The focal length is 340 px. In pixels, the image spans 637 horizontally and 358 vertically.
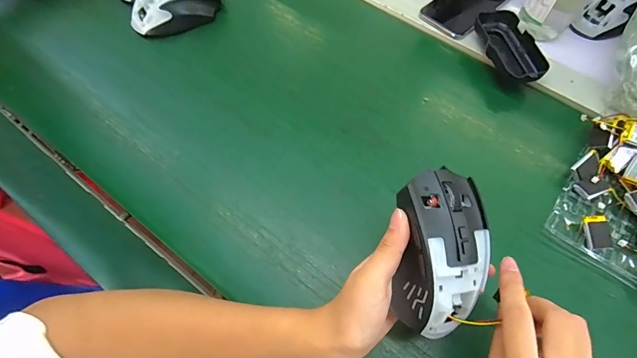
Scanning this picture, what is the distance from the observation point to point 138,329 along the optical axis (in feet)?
0.821

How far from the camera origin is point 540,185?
0.337 m

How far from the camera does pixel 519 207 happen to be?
33.0 cm

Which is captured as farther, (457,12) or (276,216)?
(457,12)

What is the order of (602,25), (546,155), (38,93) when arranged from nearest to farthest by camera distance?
(546,155)
(602,25)
(38,93)

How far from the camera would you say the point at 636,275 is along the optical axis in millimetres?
289

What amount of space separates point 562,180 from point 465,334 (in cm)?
19.1

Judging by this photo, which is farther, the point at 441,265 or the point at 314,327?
the point at 314,327

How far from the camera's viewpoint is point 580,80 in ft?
1.303

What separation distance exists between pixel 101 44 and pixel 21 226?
2.213ft

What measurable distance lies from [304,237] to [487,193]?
19.2cm

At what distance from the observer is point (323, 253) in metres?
0.320

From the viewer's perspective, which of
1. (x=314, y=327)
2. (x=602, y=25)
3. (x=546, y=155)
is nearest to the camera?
(x=314, y=327)

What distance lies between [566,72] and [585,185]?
165 millimetres

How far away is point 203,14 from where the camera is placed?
478 millimetres

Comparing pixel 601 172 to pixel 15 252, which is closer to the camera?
pixel 601 172

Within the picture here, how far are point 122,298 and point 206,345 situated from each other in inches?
3.04

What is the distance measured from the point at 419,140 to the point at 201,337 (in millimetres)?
282

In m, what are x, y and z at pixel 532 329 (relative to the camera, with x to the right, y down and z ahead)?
(0.128, 0.091, 0.194)

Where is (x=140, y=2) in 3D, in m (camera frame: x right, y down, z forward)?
(-0.226, -0.225, 0.470)

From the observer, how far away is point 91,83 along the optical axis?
426mm

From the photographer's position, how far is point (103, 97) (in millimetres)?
421

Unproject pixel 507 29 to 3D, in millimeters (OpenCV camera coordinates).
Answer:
(241, -189, 425)
